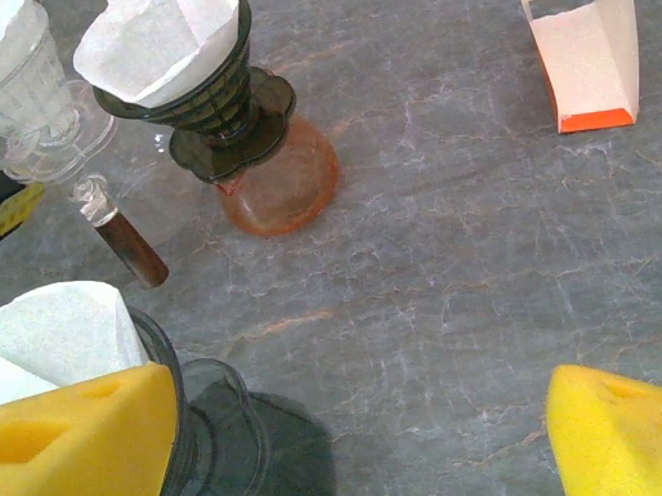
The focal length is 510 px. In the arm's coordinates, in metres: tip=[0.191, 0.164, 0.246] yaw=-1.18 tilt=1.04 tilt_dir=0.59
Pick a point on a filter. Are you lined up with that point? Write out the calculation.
Filter: at (50, 342)
Where the gripper would land if lowered straight down: (493, 470)
Error right in the picture ≈ -0.145 m
Error up in the picture ≈ 0.036 m
Picture right, in the arm's axes = (cos(yaw), sin(yaw)) = (cos(-1.18), sin(-1.18)) = (0.381, -0.925)
Picture up, in the arm's axes = (-sin(yaw), cos(yaw)) = (0.925, 0.381)
Move = error right * picture right + error up * picture up = -0.145 * (0.381, -0.925) + 0.036 * (0.925, 0.381) = (-0.022, 0.148) m
Goal = tip + move = (0.191, 0.164) + (-0.022, 0.148) = (0.169, 0.312) m
Distance to move = sqrt((-0.022)^2 + 0.148^2) = 0.150 m
Lined up (within 0.02 m)? 0.150 >= 0.02, so no
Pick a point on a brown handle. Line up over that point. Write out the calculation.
Brown handle: at (133, 249)
Where the gripper would land if lowered straight down: (493, 470)
Error right in the picture ≈ -0.226 m
Error up in the picture ≈ 0.141 m
Picture right, in the arm's axes = (cos(yaw), sin(yaw)) = (cos(-1.18), sin(-1.18)) = (0.381, -0.925)
Picture up, in the arm's axes = (-sin(yaw), cos(yaw)) = (0.925, 0.381)
Move = error right * picture right + error up * picture up = -0.226 * (0.381, -0.925) + 0.141 * (0.925, 0.381) = (0.044, 0.263) m
Goal = tip + move = (0.191, 0.164) + (0.044, 0.263) = (0.235, 0.427) m
Distance to move = sqrt(0.044^2 + 0.263^2) = 0.267 m
Lined up before the move (within 0.02 m)? 0.267 >= 0.02, so no
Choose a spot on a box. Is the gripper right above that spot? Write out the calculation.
Box: at (576, 18)
Where the gripper would land if lowered straight down: (493, 470)
Error right in the picture ≈ 0.117 m
Error up in the picture ≈ 0.336 m
Picture right, in the arm's axes = (cos(yaw), sin(yaw)) = (cos(-1.18), sin(-1.18)) = (0.381, -0.925)
Picture up, in the arm's axes = (-sin(yaw), cos(yaw)) = (0.925, 0.381)
Move = error right * picture right + error up * picture up = 0.117 * (0.381, -0.925) + 0.336 * (0.925, 0.381) = (0.355, 0.020) m
Goal = tip + move = (0.191, 0.164) + (0.355, 0.020) = (0.546, 0.184) m
Distance to move = sqrt(0.355^2 + 0.020^2) = 0.356 m
Lined up (within 0.02 m)? 0.356 >= 0.02, so no
